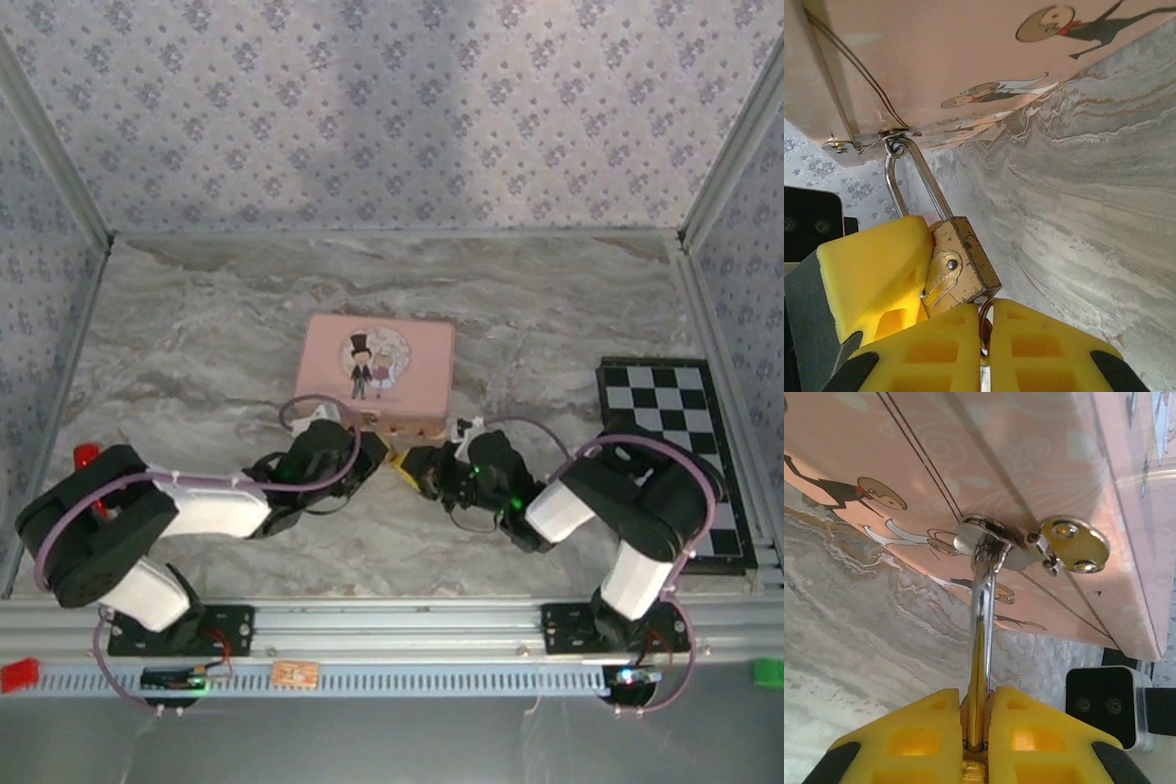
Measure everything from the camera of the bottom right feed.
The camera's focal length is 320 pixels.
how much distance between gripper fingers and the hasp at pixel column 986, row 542 Estimated at 48 millimeters.
